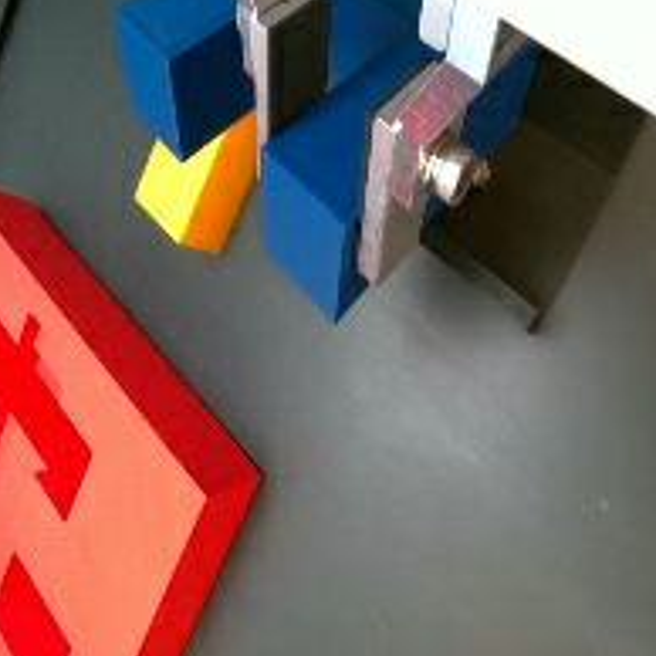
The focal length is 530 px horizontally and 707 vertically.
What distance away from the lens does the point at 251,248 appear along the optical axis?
0.945 ft

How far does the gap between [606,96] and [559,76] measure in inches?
0.78

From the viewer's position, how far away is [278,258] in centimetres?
16.8

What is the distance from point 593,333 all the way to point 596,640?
0.304 ft

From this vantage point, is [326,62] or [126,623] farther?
[126,623]

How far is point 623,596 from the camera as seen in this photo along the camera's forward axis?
0.216 m

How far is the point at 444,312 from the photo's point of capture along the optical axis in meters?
0.246

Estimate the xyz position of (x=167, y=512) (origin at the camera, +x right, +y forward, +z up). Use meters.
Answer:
(-0.073, 0.239, -0.063)

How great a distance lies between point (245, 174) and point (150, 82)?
101 mm

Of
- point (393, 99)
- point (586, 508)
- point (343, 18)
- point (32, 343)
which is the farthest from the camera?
point (32, 343)

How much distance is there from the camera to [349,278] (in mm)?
155

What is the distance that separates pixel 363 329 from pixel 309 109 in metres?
0.116

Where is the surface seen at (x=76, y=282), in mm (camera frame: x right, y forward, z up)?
(-151, 308, 21)

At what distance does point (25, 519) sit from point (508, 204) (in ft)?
0.889

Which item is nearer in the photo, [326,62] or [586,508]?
[326,62]

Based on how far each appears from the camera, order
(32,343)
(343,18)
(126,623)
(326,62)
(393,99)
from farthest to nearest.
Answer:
(32,343) > (126,623) > (343,18) > (326,62) > (393,99)

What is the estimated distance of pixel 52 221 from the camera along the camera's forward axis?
35.1 centimetres

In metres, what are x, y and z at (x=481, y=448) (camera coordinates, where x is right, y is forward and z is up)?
(0.068, 0.238, -0.040)

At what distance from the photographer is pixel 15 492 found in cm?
29.4

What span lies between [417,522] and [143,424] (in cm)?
13.2

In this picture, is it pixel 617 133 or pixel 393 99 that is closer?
pixel 393 99

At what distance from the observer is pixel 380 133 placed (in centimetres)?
11.7

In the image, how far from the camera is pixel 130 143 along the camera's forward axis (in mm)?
326
